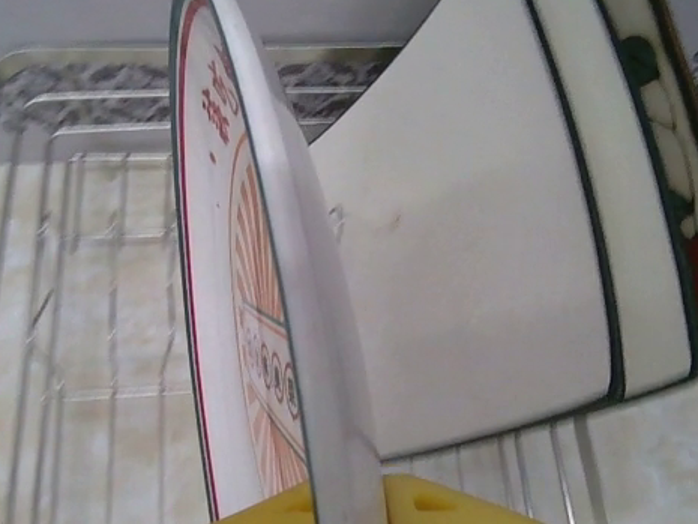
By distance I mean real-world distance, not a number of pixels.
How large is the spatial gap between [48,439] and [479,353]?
0.285m

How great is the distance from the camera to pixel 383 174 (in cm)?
33.3

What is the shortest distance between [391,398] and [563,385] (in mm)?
110

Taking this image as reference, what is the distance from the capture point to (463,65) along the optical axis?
0.923ft

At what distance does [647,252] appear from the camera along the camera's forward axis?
21.1cm

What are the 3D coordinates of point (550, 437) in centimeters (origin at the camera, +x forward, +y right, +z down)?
(39.5, 13.7, 11.9)

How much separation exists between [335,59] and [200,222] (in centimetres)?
22.9

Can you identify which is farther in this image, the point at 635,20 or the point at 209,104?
the point at 635,20

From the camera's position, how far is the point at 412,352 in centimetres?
28.6

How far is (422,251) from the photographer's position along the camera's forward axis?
294 millimetres

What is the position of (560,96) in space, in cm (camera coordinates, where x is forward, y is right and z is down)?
(23.2, 8.3, -6.5)

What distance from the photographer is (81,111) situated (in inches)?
15.75

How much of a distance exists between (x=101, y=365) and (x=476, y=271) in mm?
266

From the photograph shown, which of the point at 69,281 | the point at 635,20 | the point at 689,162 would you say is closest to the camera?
the point at 689,162

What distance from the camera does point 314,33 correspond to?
14.20 inches

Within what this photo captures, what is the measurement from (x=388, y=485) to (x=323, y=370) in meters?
0.033

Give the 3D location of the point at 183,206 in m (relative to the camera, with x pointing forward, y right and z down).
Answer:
(0.195, -0.054, -0.018)

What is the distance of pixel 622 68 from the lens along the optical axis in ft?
0.781

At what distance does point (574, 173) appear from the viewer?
0.217 m

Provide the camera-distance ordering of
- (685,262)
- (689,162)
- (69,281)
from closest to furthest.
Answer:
(685,262)
(689,162)
(69,281)

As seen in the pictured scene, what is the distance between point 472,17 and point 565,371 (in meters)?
0.171

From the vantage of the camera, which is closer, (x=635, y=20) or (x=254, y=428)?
(x=254, y=428)

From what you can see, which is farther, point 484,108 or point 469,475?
point 469,475
